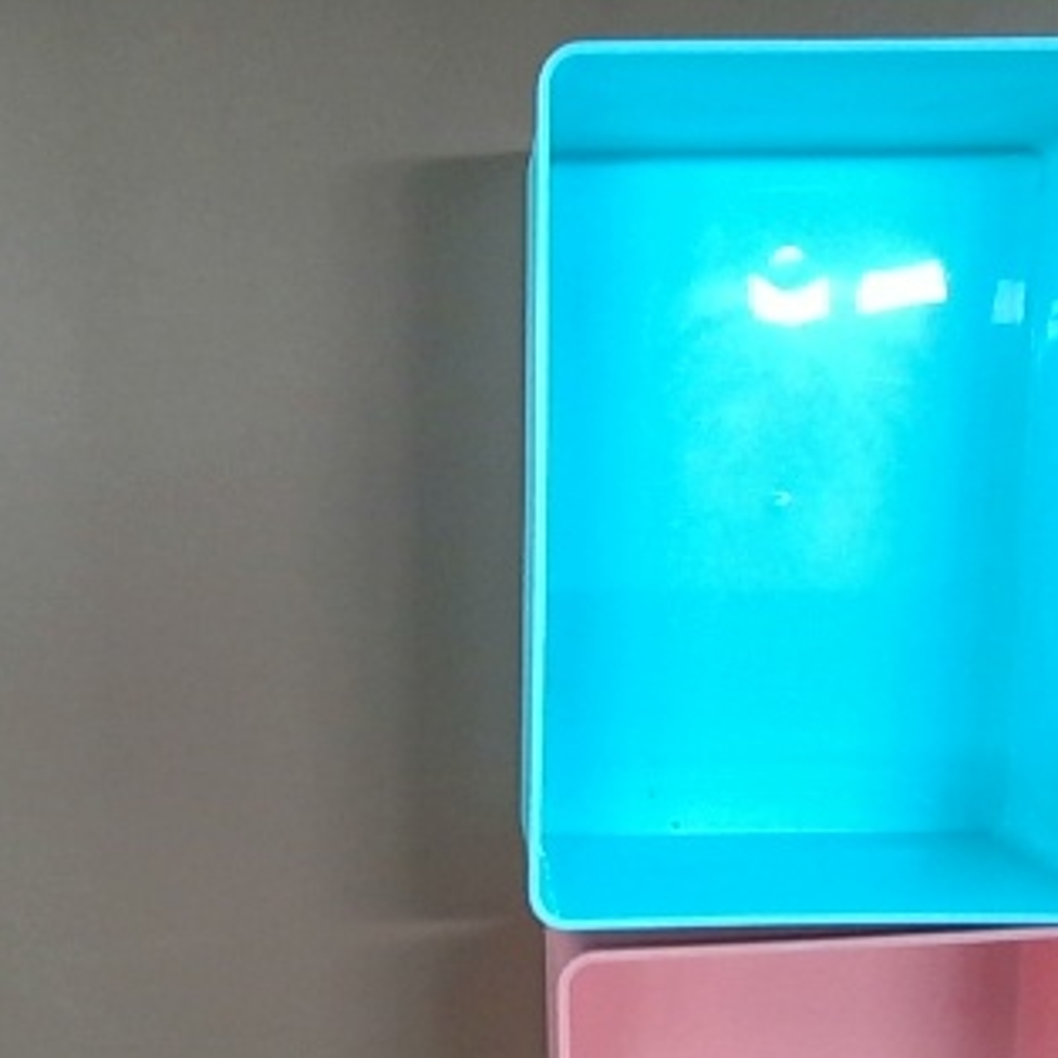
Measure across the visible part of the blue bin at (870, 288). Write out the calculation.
Physical span ≈ 32.2 cm
Opposite edges: (876, 42), (876, 921)
Span in the image = 921 - 42 = 879 px
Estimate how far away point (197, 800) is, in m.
0.593
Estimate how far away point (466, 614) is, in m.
0.580
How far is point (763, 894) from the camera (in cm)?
52.2
